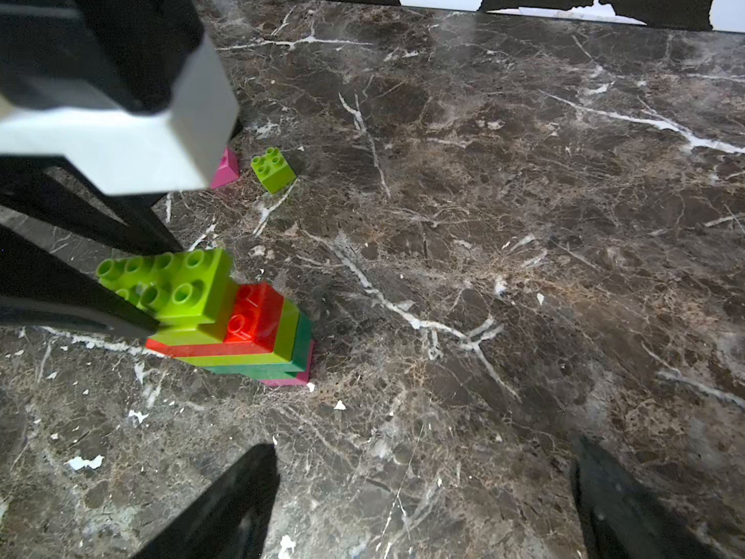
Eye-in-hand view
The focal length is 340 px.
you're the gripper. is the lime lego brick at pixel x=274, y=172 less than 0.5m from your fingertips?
yes
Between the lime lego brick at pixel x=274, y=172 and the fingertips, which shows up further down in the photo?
the fingertips
